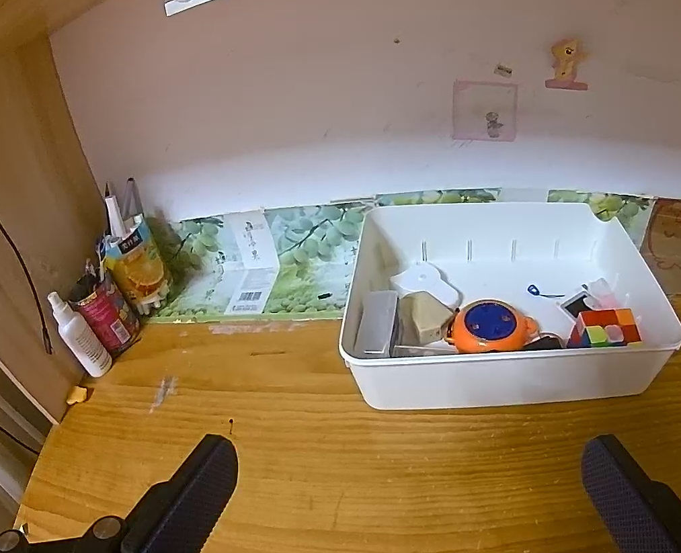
Which is nearer to us in this shot, the spot at (350, 21) or the spot at (396, 125)?
The spot at (350, 21).

Which is further off, the spot at (409, 24) or the spot at (146, 244)?
The spot at (146, 244).

How much extra distance from the camera does the spot at (586, 87) have compared with the spot at (158, 551)?
11.8 in.

Please estimate how far the spot at (409, 24) lies from the spot at (257, 422).
17.2 in.

Quick one: depth of the spot at (257, 422)?
15.6 in.

I'm wondering how far the spot at (586, 87) is from the spot at (396, 125).
8.7 in.

